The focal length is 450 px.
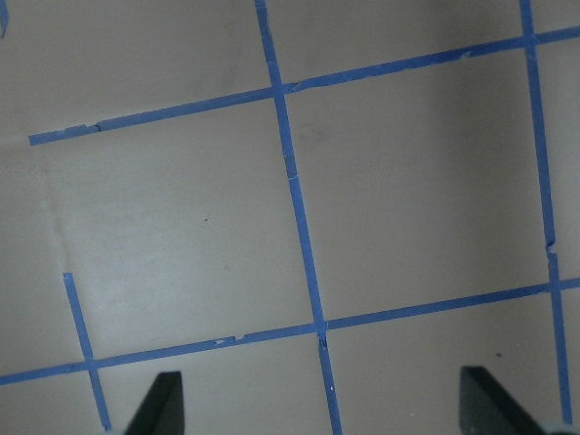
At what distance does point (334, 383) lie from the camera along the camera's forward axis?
47.7cm

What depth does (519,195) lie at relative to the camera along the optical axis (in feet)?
1.445

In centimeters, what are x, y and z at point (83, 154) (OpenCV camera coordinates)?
(-20.4, -6.2, 44.3)

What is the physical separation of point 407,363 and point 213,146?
0.298 metres

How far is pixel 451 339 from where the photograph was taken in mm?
466

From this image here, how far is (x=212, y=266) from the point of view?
45.9 cm

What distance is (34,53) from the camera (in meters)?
0.428

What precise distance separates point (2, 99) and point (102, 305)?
8.89 inches

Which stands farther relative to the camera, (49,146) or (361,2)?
(49,146)

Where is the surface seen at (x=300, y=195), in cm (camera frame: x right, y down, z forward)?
(1.0, -2.1, 44.5)

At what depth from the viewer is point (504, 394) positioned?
12.7 centimetres

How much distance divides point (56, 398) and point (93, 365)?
59 millimetres

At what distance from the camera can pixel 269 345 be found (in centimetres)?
47.2

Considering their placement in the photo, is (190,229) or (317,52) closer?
(317,52)

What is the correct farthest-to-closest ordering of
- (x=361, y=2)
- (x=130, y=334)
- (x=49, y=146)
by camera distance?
(x=130, y=334)
(x=49, y=146)
(x=361, y=2)

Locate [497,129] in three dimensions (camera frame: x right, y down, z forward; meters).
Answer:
(0.198, -0.084, 0.431)

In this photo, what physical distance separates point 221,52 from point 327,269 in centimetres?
23.5

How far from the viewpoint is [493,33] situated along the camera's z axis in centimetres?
41.7

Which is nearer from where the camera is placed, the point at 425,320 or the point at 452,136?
the point at 452,136

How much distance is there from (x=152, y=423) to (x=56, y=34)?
42.7 cm

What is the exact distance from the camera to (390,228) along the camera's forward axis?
0.449m

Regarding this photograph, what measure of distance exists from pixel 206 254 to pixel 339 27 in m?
0.254

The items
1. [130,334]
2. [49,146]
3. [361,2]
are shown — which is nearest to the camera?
[361,2]
